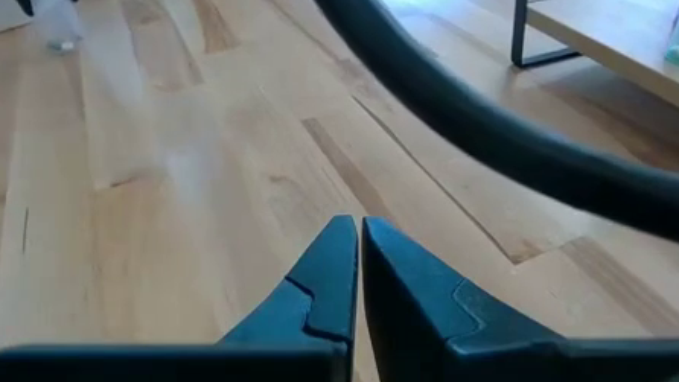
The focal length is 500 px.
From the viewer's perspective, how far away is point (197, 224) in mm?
256

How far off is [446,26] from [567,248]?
0.256 metres

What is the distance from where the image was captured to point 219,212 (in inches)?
10.34

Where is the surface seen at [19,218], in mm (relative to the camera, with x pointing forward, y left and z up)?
(262, 173, -15)

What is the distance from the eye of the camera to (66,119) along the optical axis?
1.097 feet

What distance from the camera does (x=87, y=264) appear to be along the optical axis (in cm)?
23.7

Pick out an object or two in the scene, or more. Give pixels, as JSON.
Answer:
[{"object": "black cable", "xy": [445, 87]}]

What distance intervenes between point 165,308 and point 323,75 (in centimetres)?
21.5

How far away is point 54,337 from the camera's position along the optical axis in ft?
0.684

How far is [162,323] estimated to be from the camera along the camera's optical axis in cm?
21.3

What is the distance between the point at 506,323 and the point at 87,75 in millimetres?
401

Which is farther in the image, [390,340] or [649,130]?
[649,130]

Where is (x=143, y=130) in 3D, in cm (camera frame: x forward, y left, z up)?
(32.1, 12.9, 4.0)

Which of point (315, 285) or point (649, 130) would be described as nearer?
point (315, 285)

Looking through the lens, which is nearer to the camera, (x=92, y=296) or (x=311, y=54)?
(x=92, y=296)

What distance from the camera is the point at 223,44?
415mm

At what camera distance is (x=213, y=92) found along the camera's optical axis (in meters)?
0.356

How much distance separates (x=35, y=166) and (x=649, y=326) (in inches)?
13.02
